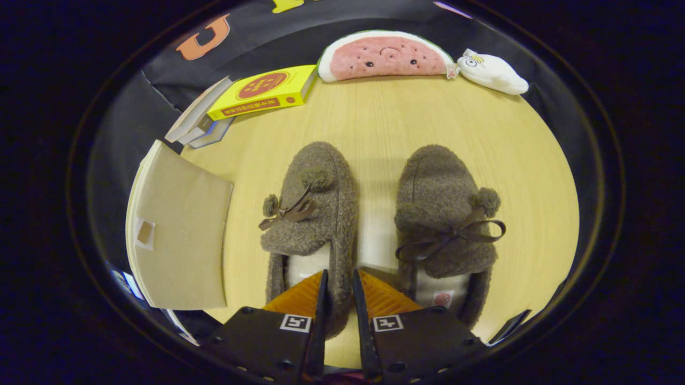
Operator: Give the depth of the yellow book near (265,91) relative to the camera.
Robot: About 28.4 cm
Operator: Tell me the distance from the viewpoint to the point at (306,129).
Robot: About 26.9 cm
Operator: What's the depth of the point at (326,129) in this frame?
Robot: About 25.8 cm
Operator: If you measured from the camera, would the point at (365,313) or the point at (339,107) be closer?
Robot: The point at (365,313)
Operator: Please determine how far apart the yellow book near (265,91) and the point at (306,129) are.
Robot: About 18.3 cm
Operator: Report the depth value at the point at (248,84).
Robot: About 31.0 cm
Operator: How far away from the viewer does the point at (382,208) sit?
Robot: About 19.4 cm
Operator: Compute the depth of the point at (251,236) in camera coordinates.
Robot: About 21.3 cm
